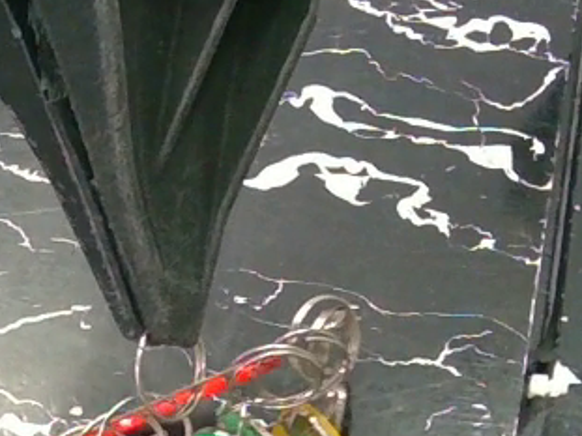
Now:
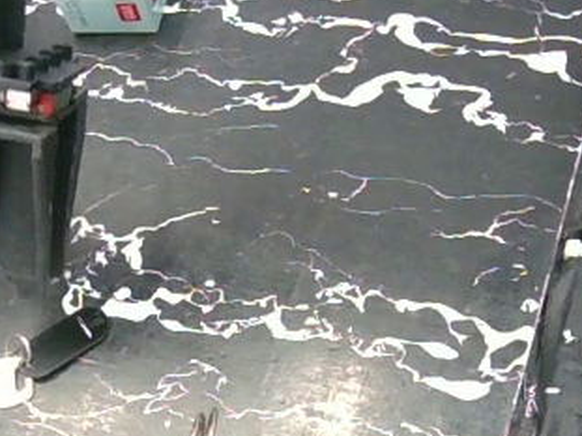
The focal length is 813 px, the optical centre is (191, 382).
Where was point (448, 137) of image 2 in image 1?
[381, 237]
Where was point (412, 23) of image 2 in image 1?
[330, 98]
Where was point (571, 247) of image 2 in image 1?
[538, 384]
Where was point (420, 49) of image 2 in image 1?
[341, 128]
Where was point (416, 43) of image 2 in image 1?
[336, 121]
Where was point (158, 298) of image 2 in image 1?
[3, 428]
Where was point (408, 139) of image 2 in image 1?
[333, 236]
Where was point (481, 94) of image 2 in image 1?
[418, 188]
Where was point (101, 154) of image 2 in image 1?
out of view
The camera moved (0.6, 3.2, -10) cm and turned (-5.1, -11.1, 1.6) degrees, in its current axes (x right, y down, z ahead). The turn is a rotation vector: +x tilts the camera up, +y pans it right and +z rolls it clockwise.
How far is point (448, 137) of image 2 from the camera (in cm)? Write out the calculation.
Same point in image 1: (381, 237)
Lens distortion: small
Corrected for the turn = (381, 237) rotated by (5.1, 11.1, -1.6) degrees = (558, 140)
Parallax in x = 558 - 448 = 110 px
Pixels from centre = 558 - 191 = 367 px
Depth = (focal length * move right - pixels from centre * move ahead) / parallax = (813 * 0.6 - 367 * (-10)) / 110 = (487.8 - (-3670)) / 110 = 4157.8 / 110 = 37.8 cm
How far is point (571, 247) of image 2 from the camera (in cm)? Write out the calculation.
Same point in image 1: (538, 384)
Lens distortion: small
Corrected for the turn = (538, 384) rotated by (5.1, 11.1, -1.6) degrees = (745, 294)
Parallax in x = 745 - 571 = 174 px
Pixels from centre = 745 - 191 = 554 px
Depth = (focal length * move right - pixels from centre * move ahead) / parallax = (813 * 0.6 - 554 * (-10)) / 174 = (487.8 - (-5540)) / 174 = 6027.8 / 174 = 34.6 cm
